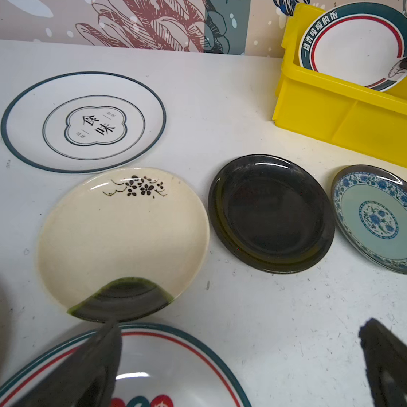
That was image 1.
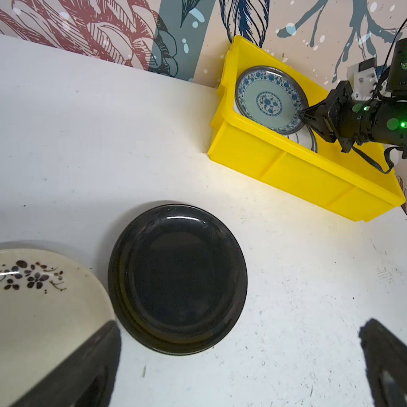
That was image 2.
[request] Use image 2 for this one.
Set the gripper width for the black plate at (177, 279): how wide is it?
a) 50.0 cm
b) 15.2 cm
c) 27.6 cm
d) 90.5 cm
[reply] b)
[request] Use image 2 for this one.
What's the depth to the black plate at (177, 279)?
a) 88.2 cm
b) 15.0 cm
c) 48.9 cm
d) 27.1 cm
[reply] d)
